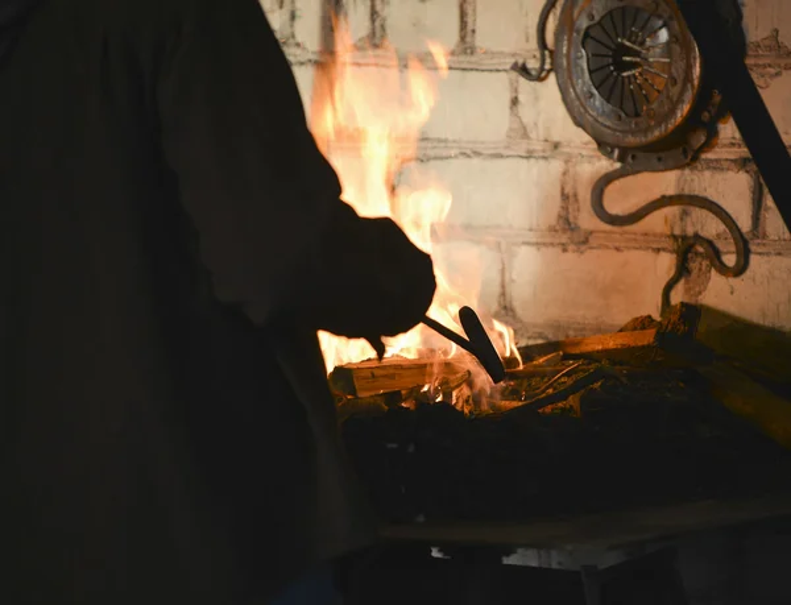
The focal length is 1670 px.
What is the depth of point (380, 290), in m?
1.536
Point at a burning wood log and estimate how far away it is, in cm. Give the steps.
Pixel: (393, 376)
Edges: (330, 382), (467, 368)
Size in the image = √((467 − 330)² + (382 − 368)²) = 138 px
True size ≈ 18.4 cm
Depth = focal length × true size ÷ size in the image = 1670 × 18.4 ÷ 138 = 222.7 cm
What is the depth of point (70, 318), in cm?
148.2
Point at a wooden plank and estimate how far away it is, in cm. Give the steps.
Pixel: (599, 345)
Edges: (520, 352), (657, 342)
Size in the image = √((657 − 520)² + (352 − 342)²) = 137 px
True size ≈ 18.1 cm
Depth = focal length × true size ÷ size in the image = 1670 × 18.1 ÷ 137 = 220.6 cm
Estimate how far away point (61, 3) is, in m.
1.482
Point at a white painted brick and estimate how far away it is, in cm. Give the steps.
Pixel: (658, 187)
Edges: (576, 194), (750, 203)
Size in the image = √((750 − 576)² + (203 − 194)²) = 174 px
True size ≈ 24.4 cm
Depth = focal length × true size ÷ size in the image = 1670 × 24.4 ÷ 174 = 234.2 cm
